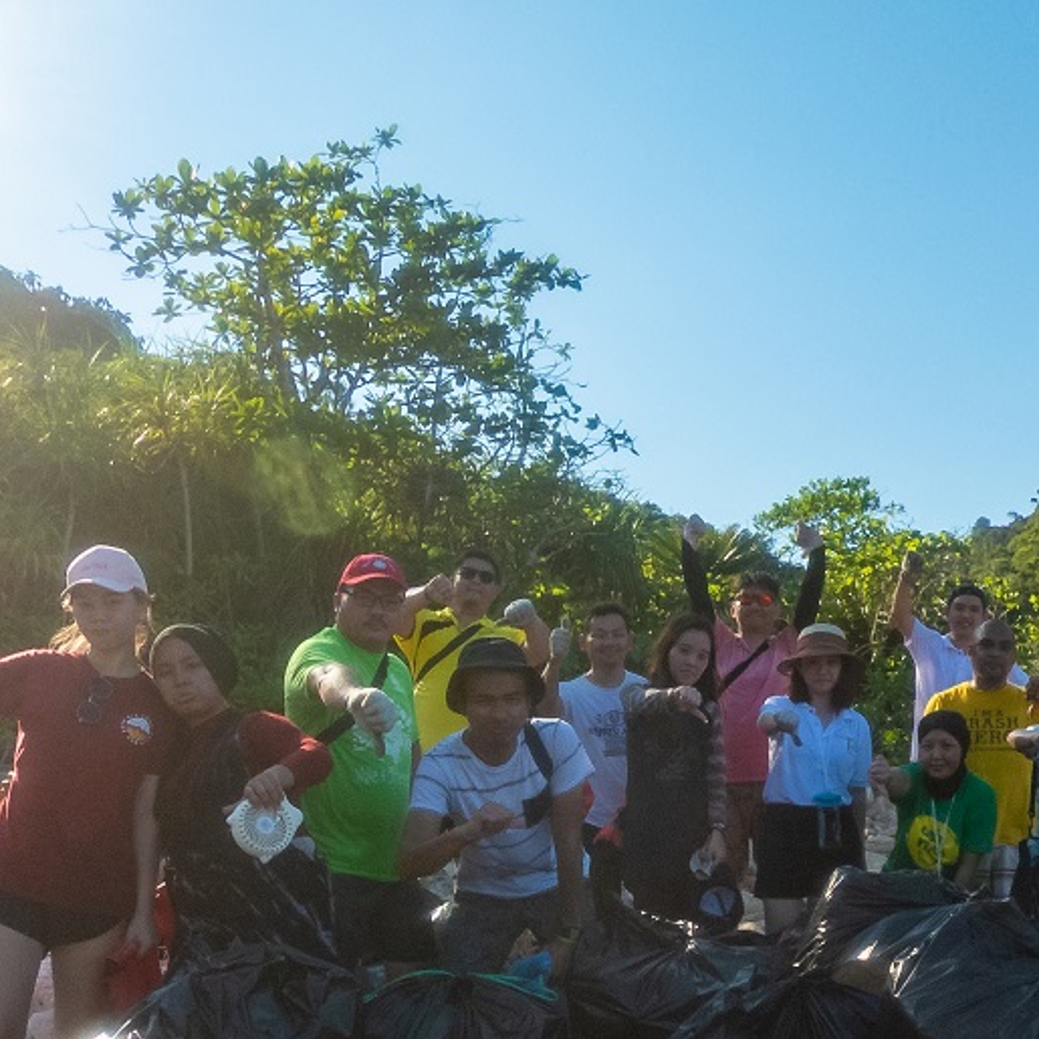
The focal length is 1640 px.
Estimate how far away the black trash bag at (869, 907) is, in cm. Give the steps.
Opposite edges: (792, 962), (951, 882)
Actual size ≈ 37.8 cm
Apparent size = √((951 − 792)² + (962 − 882)²) = 178 px
Distance from the camera = focal length × actual size ÷ apparent size = 1640 × 37.8 ÷ 178 = 348.3 cm
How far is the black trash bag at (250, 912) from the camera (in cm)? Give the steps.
Opposite edges: (164, 889), (326, 889)
Actual size ≈ 32.0 cm
Apparent size = 326 − 164 = 162 px
Distance from the camera = focal length × actual size ÷ apparent size = 1640 × 32.0 ÷ 162 = 324.0 cm
